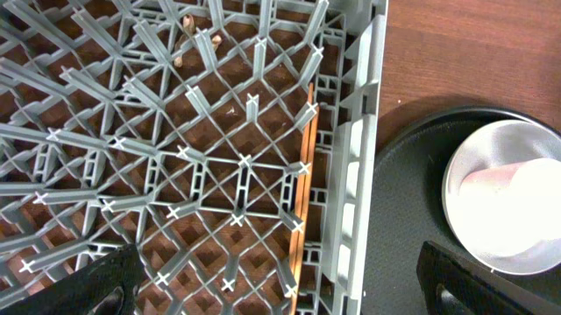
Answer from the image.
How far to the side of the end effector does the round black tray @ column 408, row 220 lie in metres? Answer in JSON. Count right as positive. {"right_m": 0.157}
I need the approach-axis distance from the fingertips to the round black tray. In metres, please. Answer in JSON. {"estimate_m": 0.210}
